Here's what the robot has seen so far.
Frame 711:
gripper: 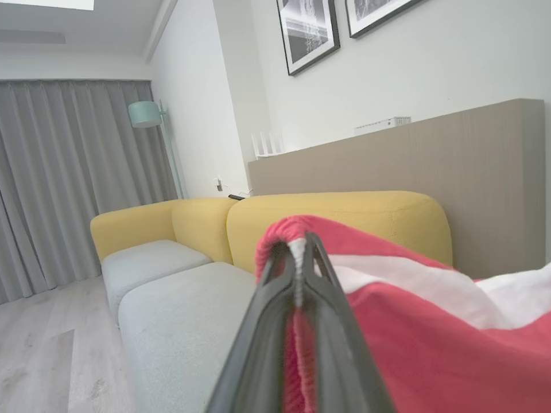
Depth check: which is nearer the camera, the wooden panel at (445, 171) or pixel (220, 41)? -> The wooden panel at (445, 171)
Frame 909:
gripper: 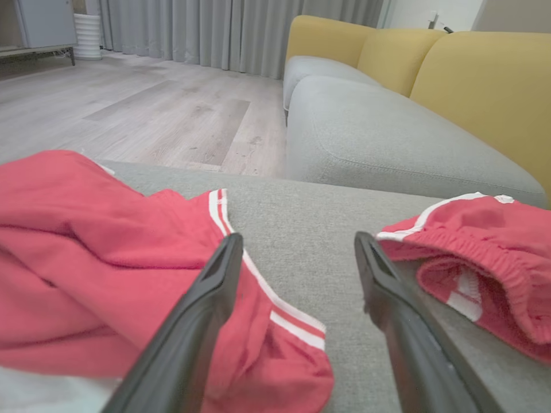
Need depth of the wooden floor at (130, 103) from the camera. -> 1.71 m
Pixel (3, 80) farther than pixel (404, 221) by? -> 1.55 m
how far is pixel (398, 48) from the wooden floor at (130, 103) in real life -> 1.61 m
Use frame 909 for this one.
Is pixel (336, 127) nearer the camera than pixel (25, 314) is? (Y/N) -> N
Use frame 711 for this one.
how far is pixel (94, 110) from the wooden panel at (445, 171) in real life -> 3.49 m
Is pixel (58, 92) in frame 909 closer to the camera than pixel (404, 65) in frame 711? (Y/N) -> N
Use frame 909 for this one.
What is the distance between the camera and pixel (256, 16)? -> 3.06 m
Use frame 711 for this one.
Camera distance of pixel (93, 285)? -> 2.70 m
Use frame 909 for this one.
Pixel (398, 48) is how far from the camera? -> 1.62 m
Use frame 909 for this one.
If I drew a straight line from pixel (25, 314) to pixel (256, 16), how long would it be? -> 3.61 m
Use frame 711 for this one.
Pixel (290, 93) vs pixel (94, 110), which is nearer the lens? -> Pixel (290, 93)
